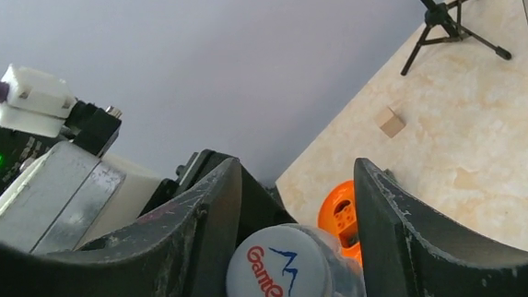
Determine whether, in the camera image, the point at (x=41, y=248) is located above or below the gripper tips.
In the camera image, the point at (x=41, y=248) is below the gripper tips.
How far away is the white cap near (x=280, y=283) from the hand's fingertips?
I estimate 0.045 metres.
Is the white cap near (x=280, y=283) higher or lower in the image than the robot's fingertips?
The white cap near (x=280, y=283) is lower in the image.
